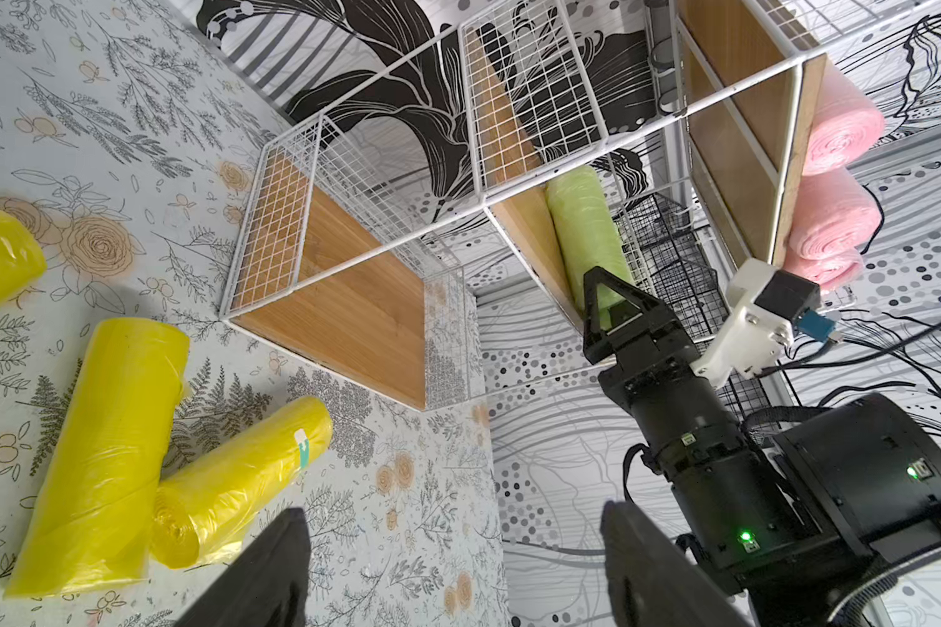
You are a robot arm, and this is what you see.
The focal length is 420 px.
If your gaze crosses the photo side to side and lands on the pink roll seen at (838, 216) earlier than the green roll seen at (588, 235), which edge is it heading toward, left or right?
left
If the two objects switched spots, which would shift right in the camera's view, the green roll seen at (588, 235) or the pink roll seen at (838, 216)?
the green roll
